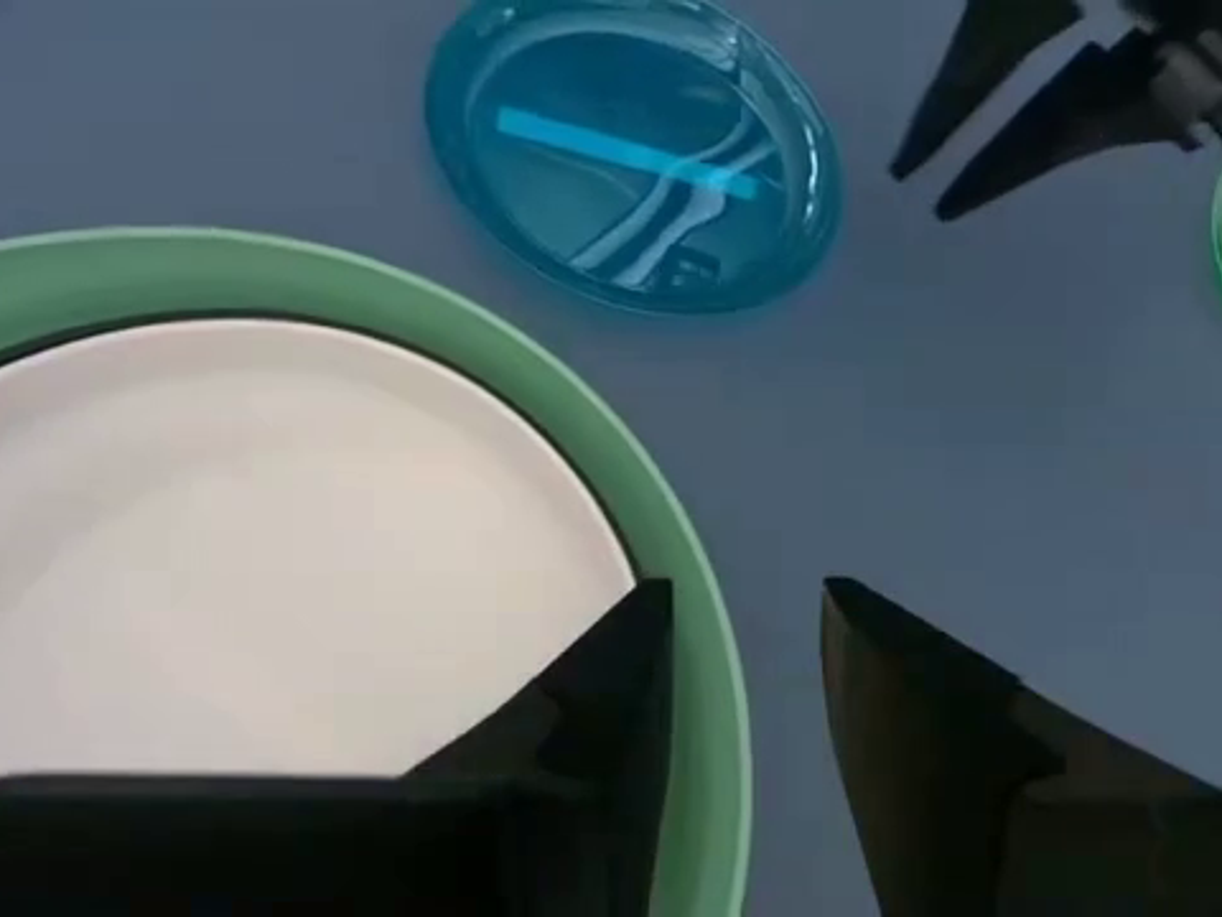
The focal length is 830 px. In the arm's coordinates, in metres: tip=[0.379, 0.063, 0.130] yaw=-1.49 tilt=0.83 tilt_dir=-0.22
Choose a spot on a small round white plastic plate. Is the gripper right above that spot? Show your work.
Small round white plastic plate: pixel (227, 584)
Spot straight below the gripper: (548, 737)
Error right in the image ≈ -0.089 m
Error up in the image ≈ 0.034 m
Image right, in the arm's axes = (cos(yaw), sin(yaw)) = (cos(-1.49), sin(-1.49)) = (0.081, -0.997)
Image up, in the arm's axes = (-sin(yaw), cos(yaw)) = (0.997, 0.081)
Move = error right × image right + error up × image up = -0.089 × (0.081, -0.997) + 0.034 × (0.997, 0.081) = (0.027, 0.091) m
New position = tip + move = (0.379, 0.063) + (0.027, 0.091) = (0.406, 0.154) m
Length of the move = √(0.027² + 0.091²) = 0.095 m
Lined up (within 0.02 m)? 0.095 ≥ 0.02, so no
